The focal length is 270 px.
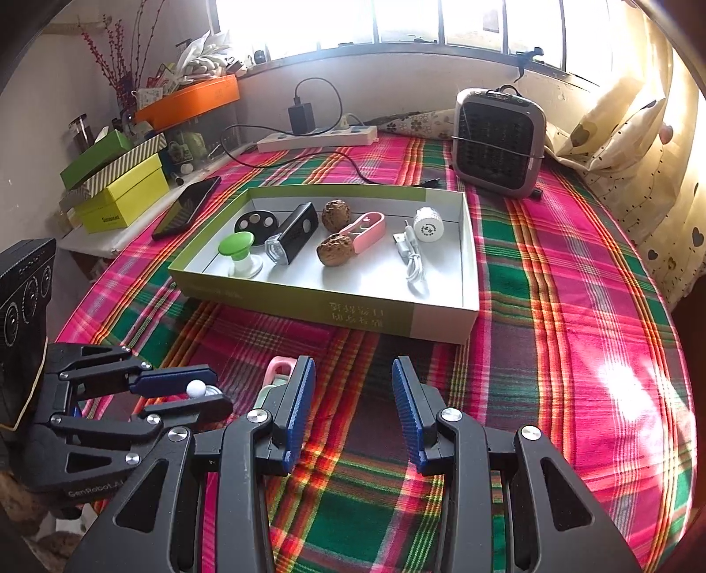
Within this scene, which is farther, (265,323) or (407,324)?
(265,323)

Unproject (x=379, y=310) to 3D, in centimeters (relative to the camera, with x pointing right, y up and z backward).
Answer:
(1.7, -0.9, -15.8)

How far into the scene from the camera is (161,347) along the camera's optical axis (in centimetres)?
18.8

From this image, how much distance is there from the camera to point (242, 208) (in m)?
0.284

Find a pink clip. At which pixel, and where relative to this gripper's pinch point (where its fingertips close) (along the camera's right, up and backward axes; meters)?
[366, 229], offset (0.013, 0.093, -0.099)

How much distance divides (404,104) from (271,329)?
554 mm

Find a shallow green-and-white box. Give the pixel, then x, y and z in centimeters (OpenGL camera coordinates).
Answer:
(397, 315), at (2.7, -1.2, -15.7)

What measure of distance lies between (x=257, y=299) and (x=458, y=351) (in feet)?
0.466

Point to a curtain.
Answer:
[640, 146]

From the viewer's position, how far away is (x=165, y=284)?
0.245m

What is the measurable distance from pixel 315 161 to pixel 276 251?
268mm

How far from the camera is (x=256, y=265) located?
23.3 centimetres

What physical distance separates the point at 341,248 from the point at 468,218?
10.5 centimetres

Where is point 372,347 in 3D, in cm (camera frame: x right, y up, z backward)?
(1.4, -3.3, -17.3)

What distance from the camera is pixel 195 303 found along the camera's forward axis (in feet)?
0.715

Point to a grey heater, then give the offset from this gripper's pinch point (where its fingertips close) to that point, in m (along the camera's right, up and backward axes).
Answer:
(499, 146), offset (0.174, 0.213, -0.120)

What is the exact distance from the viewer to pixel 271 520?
0.335ft

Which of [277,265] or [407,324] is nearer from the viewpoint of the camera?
[407,324]

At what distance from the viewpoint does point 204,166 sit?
53.4cm

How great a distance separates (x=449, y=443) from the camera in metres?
0.070
